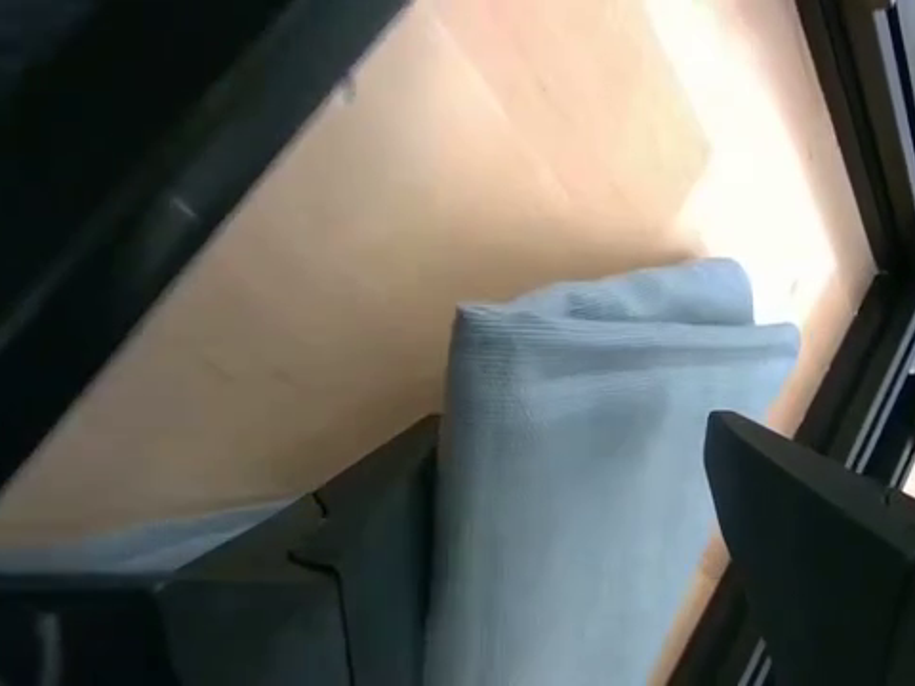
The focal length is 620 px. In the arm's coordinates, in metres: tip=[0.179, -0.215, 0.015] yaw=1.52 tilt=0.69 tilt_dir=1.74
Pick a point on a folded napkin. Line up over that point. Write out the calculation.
Folded napkin: at (578, 458)
Where the gripper would land: (582, 444)
Error right in the image: about -0.001 m
Error up in the image: about -0.003 m
Image right, in the arm's axes = (cos(yaw), sin(yaw)) = (cos(1.52), sin(1.52)) = (0.051, 0.999)
Image up, in the arm's axes = (-sin(yaw), cos(yaw)) = (-0.999, 0.051)
Move = error right * image right + error up * image up = -0.001 * (0.051, 0.999) + (-0.003) * (-0.999, 0.051) = (0.003, -0.001) m
Target = tip + move = (0.179, -0.215) + (0.003, -0.001) = (0.182, -0.216) m
Distance to move = sqrt(0.003^2 + (-0.001)^2) = 0.003 m
Lined up to begin with (within 0.02 m)? 0.003 < 0.02, so yes
